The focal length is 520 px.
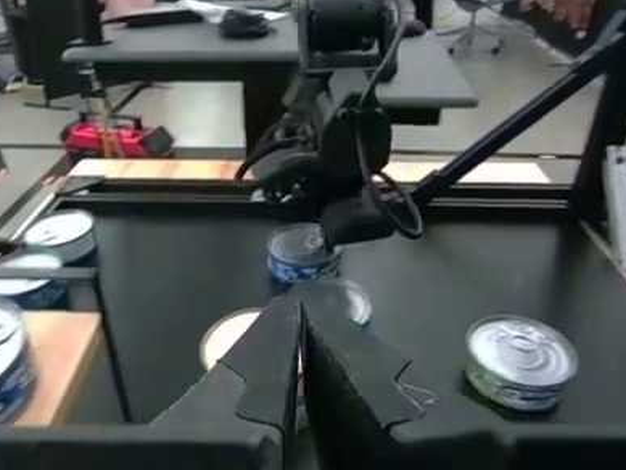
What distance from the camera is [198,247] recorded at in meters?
0.651

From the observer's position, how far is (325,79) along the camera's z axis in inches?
17.54

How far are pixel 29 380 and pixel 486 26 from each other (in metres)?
5.468

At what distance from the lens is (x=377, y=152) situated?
42.9 cm

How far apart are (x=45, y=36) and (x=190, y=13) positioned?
263.4 centimetres

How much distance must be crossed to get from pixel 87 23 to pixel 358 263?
0.753 meters

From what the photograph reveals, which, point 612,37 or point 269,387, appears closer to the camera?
point 269,387

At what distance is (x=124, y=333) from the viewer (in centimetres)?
51.3

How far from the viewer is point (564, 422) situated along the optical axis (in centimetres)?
45.1

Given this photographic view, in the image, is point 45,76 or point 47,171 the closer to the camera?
point 47,171

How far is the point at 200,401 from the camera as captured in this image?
6.2 centimetres

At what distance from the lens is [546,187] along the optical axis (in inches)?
30.09

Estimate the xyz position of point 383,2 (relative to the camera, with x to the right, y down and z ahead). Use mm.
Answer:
(57, -190, 431)

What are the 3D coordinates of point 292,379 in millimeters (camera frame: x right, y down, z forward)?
(-3, 19, 71)

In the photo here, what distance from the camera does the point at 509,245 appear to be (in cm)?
67.0

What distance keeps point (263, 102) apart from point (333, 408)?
3.138 feet

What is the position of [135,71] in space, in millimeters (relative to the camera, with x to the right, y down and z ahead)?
(-341, -314, 962)

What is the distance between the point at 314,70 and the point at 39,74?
12.517 ft

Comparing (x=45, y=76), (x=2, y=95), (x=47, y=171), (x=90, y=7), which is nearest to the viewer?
(x=90, y=7)

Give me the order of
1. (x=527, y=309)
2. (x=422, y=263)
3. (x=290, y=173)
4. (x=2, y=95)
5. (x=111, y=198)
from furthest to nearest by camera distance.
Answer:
(x=2, y=95) → (x=111, y=198) → (x=422, y=263) → (x=527, y=309) → (x=290, y=173)

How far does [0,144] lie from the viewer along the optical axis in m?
2.954

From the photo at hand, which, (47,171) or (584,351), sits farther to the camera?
(47,171)
